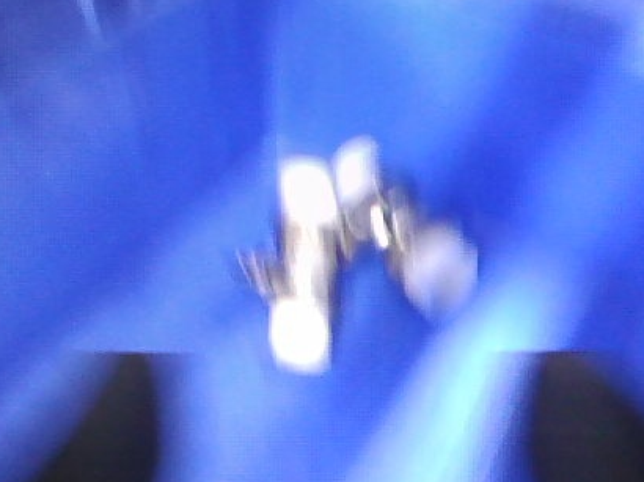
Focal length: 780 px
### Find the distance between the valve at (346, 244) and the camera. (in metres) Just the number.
0.456

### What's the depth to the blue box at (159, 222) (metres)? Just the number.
0.453

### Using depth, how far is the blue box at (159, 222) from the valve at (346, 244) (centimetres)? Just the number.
10.9

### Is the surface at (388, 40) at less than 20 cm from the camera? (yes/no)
no

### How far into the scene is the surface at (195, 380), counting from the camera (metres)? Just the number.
0.404

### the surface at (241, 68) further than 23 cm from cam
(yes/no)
yes

